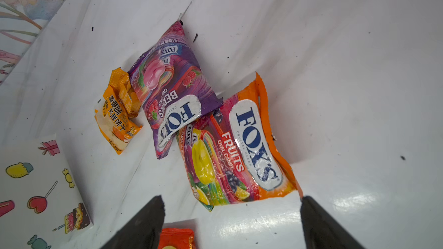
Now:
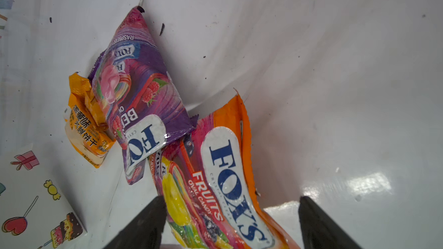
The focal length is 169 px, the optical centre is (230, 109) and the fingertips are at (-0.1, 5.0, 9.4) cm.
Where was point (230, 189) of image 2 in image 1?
[252, 140]
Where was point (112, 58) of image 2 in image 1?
[159, 54]
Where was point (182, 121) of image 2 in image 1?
[212, 100]
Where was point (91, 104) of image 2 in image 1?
[127, 94]
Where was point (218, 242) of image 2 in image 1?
[237, 192]
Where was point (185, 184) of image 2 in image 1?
[214, 145]
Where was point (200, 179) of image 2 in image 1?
[228, 137]
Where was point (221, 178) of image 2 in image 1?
[245, 133]
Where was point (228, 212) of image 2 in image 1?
[249, 160]
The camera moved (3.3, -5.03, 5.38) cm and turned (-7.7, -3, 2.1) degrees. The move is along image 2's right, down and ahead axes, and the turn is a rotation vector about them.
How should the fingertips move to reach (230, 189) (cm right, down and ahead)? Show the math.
In image 1: (252, 140)
Lens distortion: small
Without the rotation = (252, 140) rotated by (7.7, 3, -2.1) degrees = (261, 116)
Parallax in y = 116 - 189 = -73 px
Pixels from centre = 116 - 109 = 7 px
Depth = (focal length × move down - pixels from centre × move ahead) / parallax = (169 × (-5.03) - 7 × 5.38) / (-73) = (-850.07 - 37.66) / (-73) = -887.73 / (-73) = 12.2 cm
Right of the camera ≈ 0.0 cm
Down from the camera ≈ 5.4 cm
From the fingertips = (right, down, depth) - fingertips = (0.0, 5.4, 12.2) - (-0.1, 5.0, 9.4) = (0.1, 0.4, 2.8) cm
Between the fingers? no
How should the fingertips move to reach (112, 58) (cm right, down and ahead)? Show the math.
In image 1: (159, 54)
Lens distortion: small
Without the rotation = (159, 54) rotated by (7.7, 3, -2.1) degrees = (163, 32)
Parallax in x = 163 - 112 = 51 px
Pixels from centre = 163 - 230 = -67 px
Depth = (focal length × move right - pixels from centre × move ahead) / parallax = (169 × 3.3 - (-67) × 5.38) / 51 = (557.7 - (-360.46)) / 51 = 918.16 / 51 = 18.0 cm
Right of the camera ≈ -12.6 cm
Down from the camera ≈ -5.1 cm
From the fingertips = (right, down, depth) - fingertips = (-12.6, -5.1, 18.0) - (-0.1, 5.0, 9.4) = (-12.5, -10.1, 8.6) cm
Between the fingers? no
